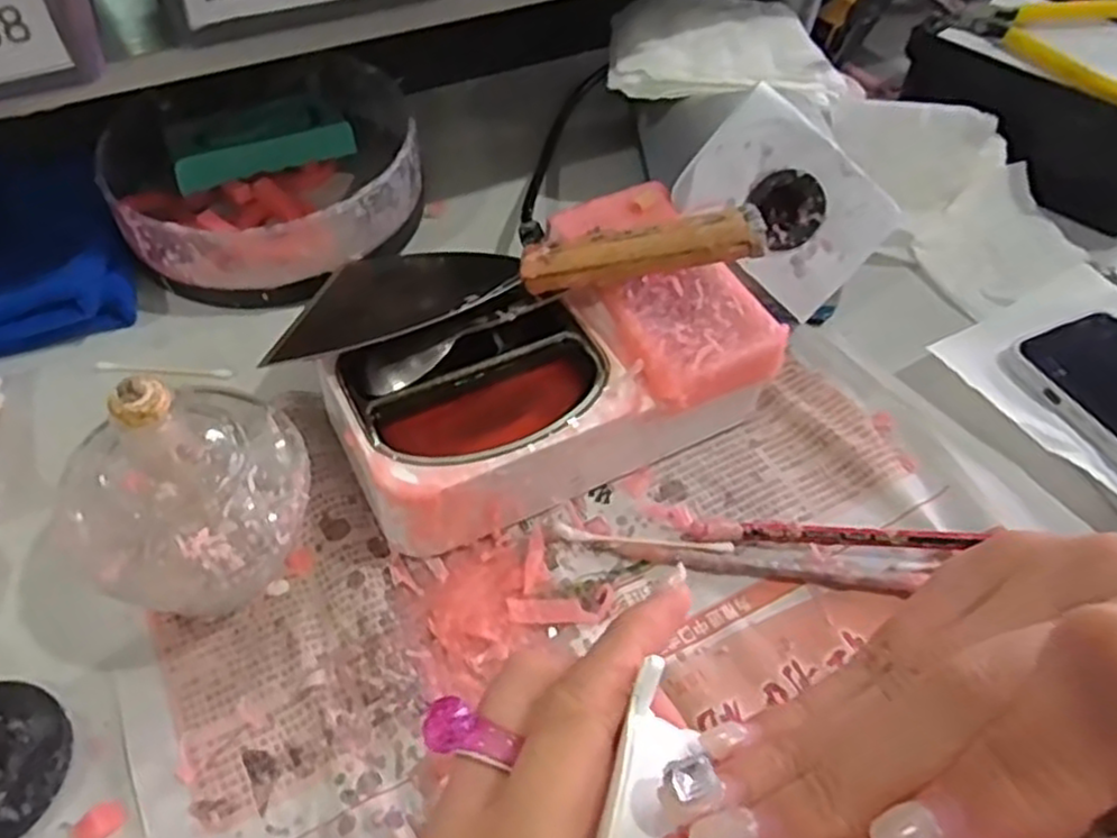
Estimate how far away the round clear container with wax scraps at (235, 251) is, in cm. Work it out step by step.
Endpoints: (96, 181), (423, 181)
Physical span ≈ 19.6 cm
Apparent span = 423 - 96 = 327 px
Focal length ≈ 780 px
Depth = focal length × physical span / apparent span = 780 × 19.6 / 327 = 46.8 cm
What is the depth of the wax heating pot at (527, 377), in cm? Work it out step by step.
Endpoints: (348, 458), (739, 279)
Physical span ≈ 20.0 cm
Apparent span = √((739 - 348)² + (458 - 279)²) = 430 px
Depth = focal length × physical span / apparent span = 780 × 20.0 / 430 = 36.3 cm
